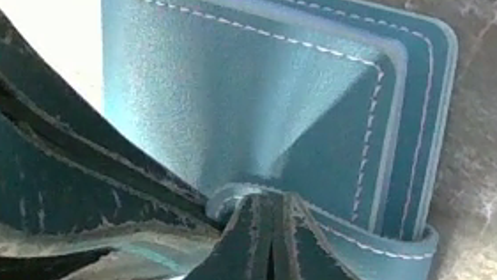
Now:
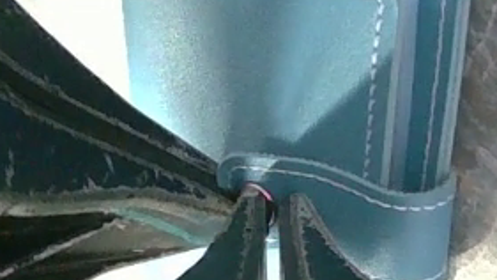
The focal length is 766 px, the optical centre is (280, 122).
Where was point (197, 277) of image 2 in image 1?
on the gripper
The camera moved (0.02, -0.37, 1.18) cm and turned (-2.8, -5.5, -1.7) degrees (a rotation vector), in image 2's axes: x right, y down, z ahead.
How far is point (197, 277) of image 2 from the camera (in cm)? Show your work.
In image 1: it moves with the camera, so can't triangulate
Depth by eye ≈ 9.9 cm
